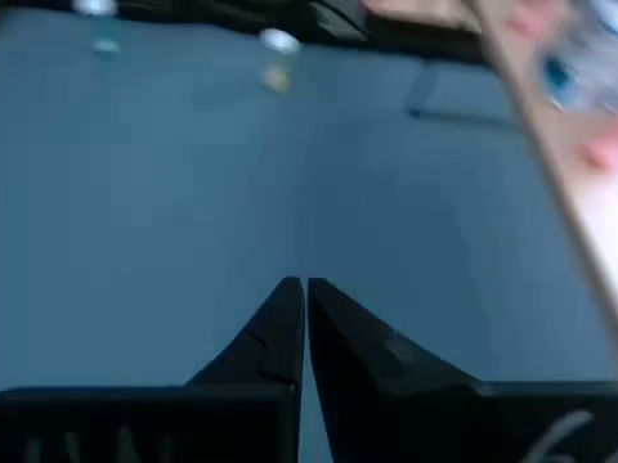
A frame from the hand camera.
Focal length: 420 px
sensor-to-point column 497, row 145 distance:
496mm.
measured distance point column 126, row 73 to point column 565, row 194:
443mm.
estimated depth of point column 32, row 45:
462mm.
point column 469, row 112 camera distance:
521mm.
